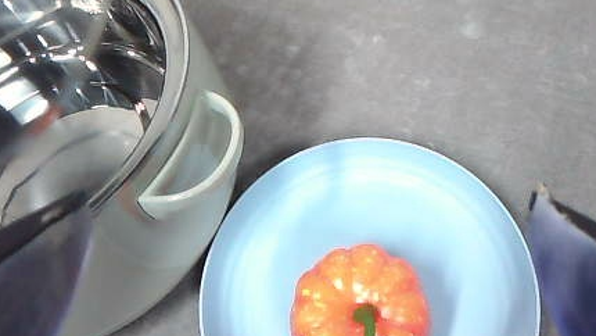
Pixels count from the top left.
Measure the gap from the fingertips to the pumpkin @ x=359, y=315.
about 8.6 inches
